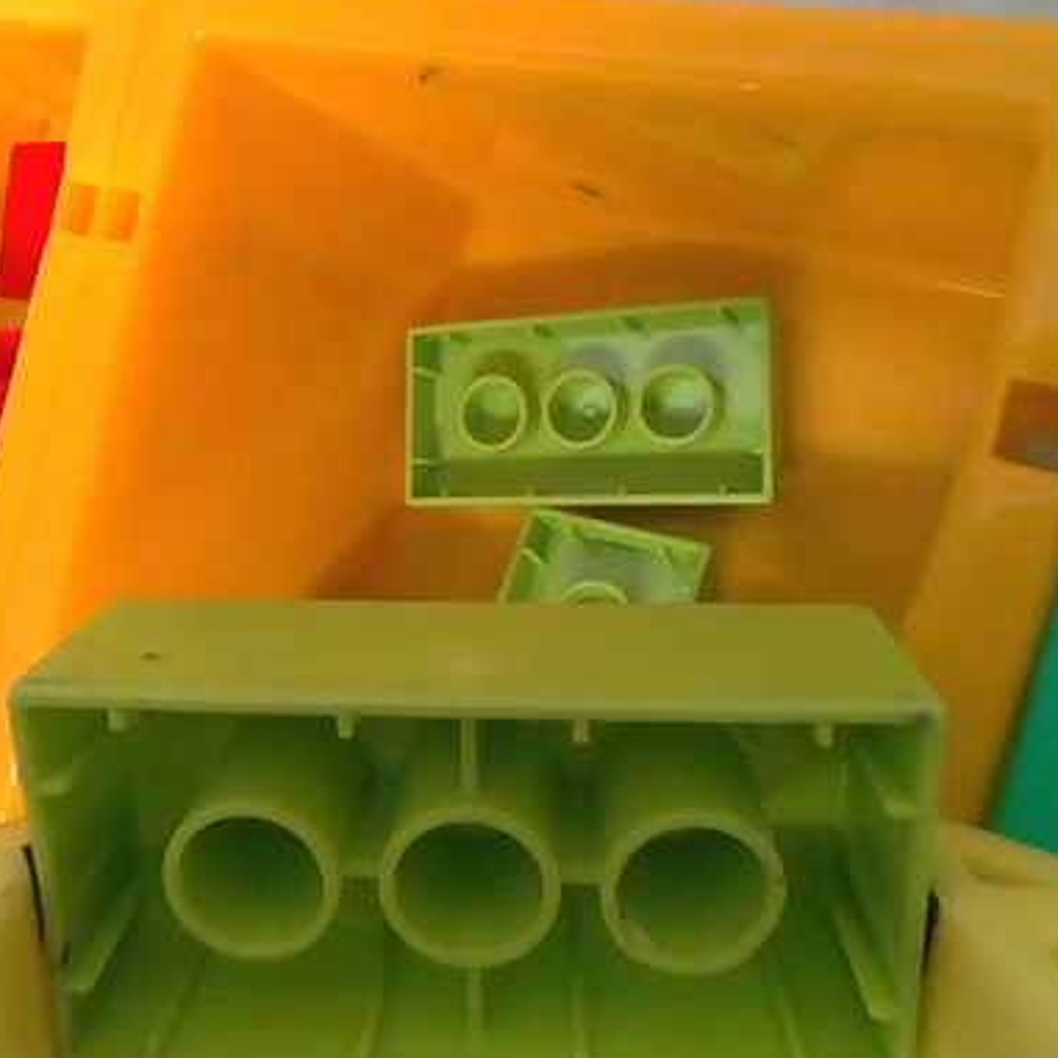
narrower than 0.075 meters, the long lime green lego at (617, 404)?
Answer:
yep
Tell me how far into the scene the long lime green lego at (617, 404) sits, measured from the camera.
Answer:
Depth: 18 centimeters.
